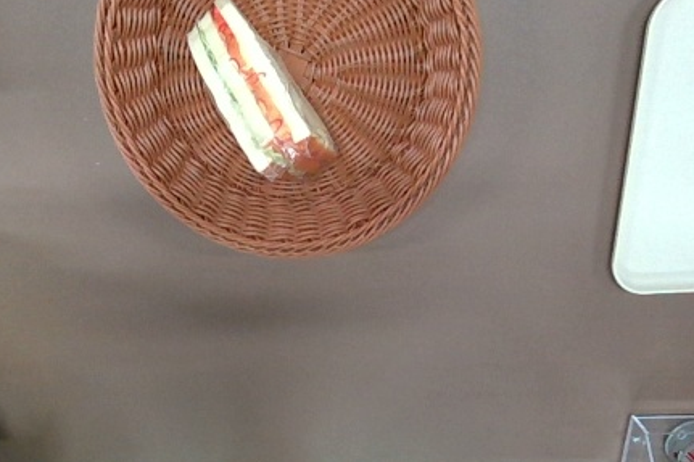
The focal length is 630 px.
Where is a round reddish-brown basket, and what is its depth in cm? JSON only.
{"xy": [361, 2], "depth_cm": 48.7}
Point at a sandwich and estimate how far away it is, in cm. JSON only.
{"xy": [279, 131], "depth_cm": 42.5}
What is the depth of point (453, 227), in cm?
57.8
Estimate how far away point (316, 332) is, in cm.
62.5
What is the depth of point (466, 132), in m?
0.486
